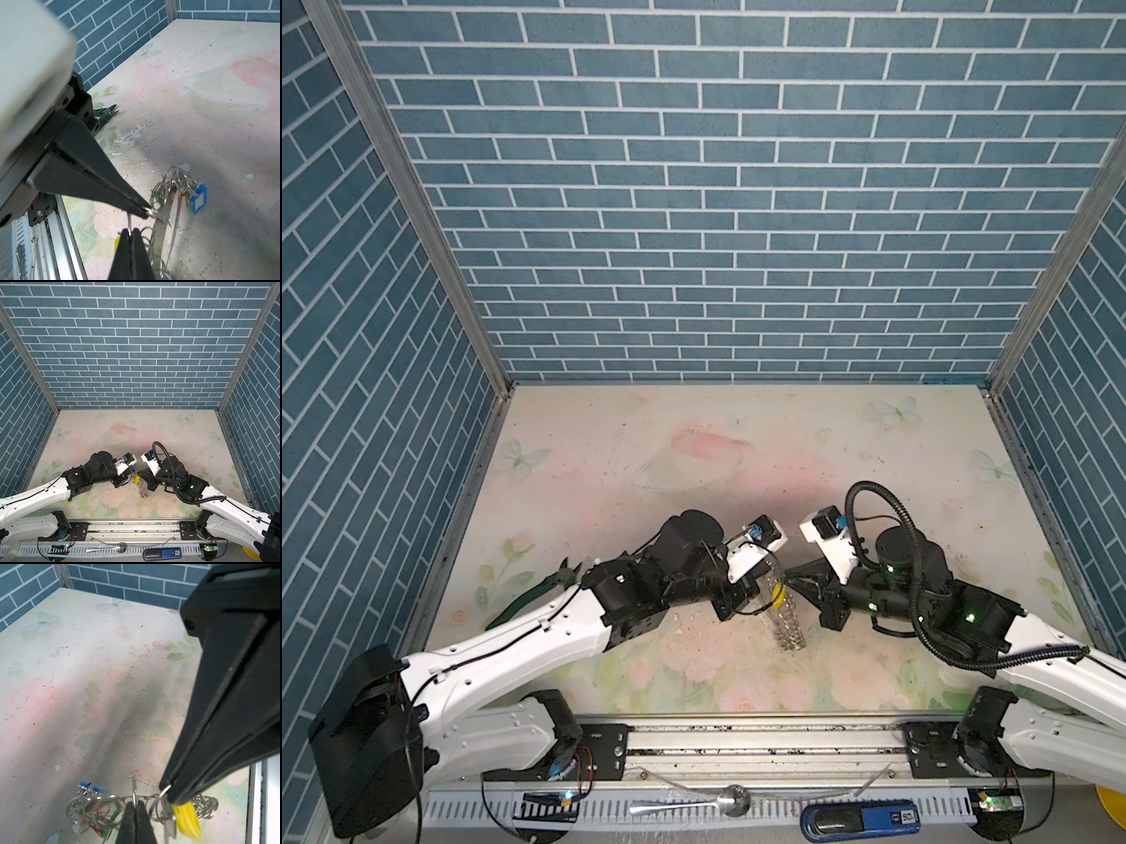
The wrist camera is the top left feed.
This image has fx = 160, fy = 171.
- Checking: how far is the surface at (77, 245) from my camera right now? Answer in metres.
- The surface at (77, 245) sits about 0.286 metres away.
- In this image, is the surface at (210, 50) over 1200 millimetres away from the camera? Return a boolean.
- False
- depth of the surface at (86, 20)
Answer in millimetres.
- Estimated at 555 millimetres.
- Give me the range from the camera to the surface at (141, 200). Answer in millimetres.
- Roughly 97 millimetres from the viewpoint.
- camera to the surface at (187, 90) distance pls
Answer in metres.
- Depth: 0.427 metres.
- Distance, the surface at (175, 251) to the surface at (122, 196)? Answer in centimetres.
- Around 20.1 centimetres, point to point.
